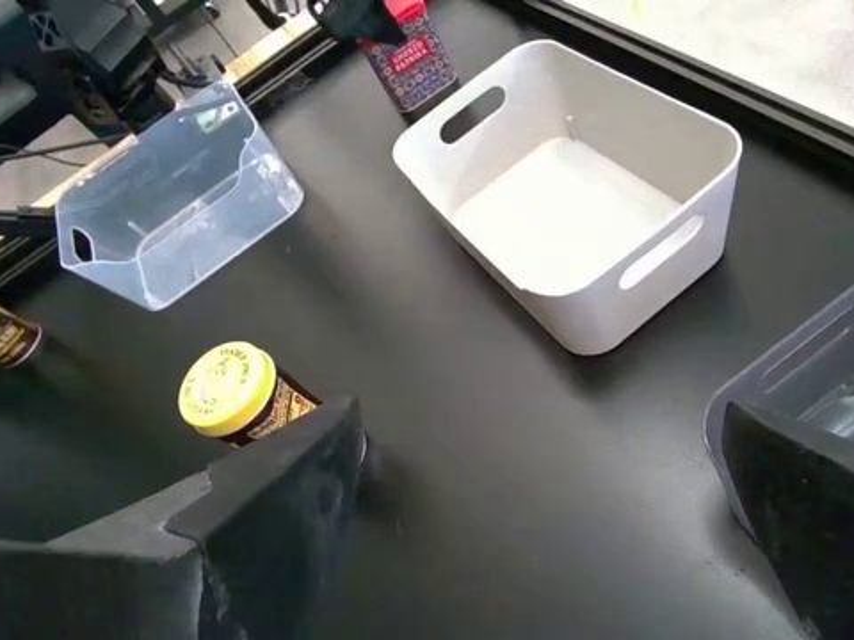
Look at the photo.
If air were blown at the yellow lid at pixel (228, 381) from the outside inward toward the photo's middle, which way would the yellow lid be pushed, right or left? right
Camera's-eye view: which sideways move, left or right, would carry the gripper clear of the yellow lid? right
